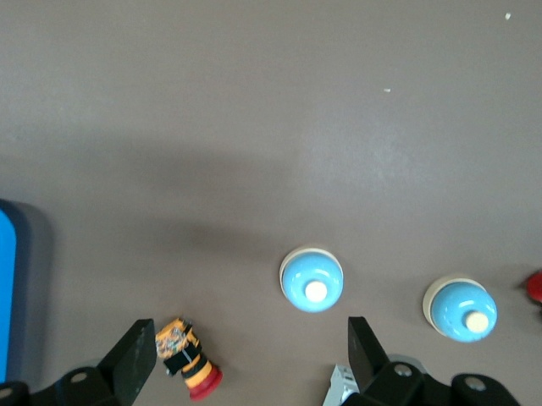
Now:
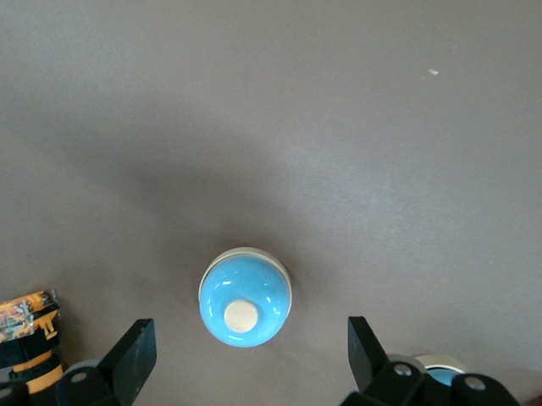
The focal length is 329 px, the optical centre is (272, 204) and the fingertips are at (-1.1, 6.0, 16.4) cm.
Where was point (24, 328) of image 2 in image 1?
[181, 343]
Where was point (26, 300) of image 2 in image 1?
[175, 327]
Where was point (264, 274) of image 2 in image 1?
[320, 261]
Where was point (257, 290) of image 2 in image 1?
[319, 272]
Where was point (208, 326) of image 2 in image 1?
[296, 304]
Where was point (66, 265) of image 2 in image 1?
[187, 296]
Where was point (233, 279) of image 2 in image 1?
[301, 271]
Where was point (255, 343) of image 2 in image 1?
[329, 305]
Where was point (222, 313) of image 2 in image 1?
[303, 293]
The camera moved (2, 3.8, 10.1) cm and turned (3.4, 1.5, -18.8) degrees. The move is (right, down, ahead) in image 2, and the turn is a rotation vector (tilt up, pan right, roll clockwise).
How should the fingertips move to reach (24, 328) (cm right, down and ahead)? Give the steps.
Same point in image 1: (181, 343)
Lens distortion: small
Without the rotation = (181, 343) rotated by (-3.4, -1.5, 18.8) degrees = (125, 328)
Disparity in x = 125 - 24 = 101 px
Pixels from centre = 125 - 272 = -147 px
Depth = (focal length * move right - pixels from centre * move ahead) / disparity = (329 * 2 - (-147) * 10.1) / 101 = (658 - (-1484.7)) / 101 = 2142.7 / 101 = 21.2 cm
Right of the camera ~ -16.2 cm
Down from the camera ~ 8.1 cm
From the fingertips = (right, down, depth) - fingertips = (-16.2, 8.1, 21.2) - (-1.1, 6.0, 16.4) = (-15.1, 2.1, 4.8) cm
Between the fingers? no
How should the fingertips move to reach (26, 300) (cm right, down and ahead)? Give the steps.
Same point in image 1: (175, 327)
Lens distortion: small
Without the rotation = (175, 327) rotated by (-3.4, -1.5, 18.8) degrees = (125, 310)
Disparity in x = 125 - 26 = 99 px
Pixels from centre = 125 - 272 = -147 px
Depth = (focal length * move right - pixels from centre * move ahead) / disparity = (329 * 2 - (-147) * 10.1) / 99 = (658 - (-1484.7)) / 99 = 2142.7 / 99 = 21.6 cm
Right of the camera ~ -16.4 cm
Down from the camera ~ 6.4 cm
From the fingertips = (right, down, depth) - fingertips = (-16.4, 6.4, 21.6) - (-1.1, 6.0, 16.4) = (-15.3, 0.4, 5.2) cm
Between the fingers? no
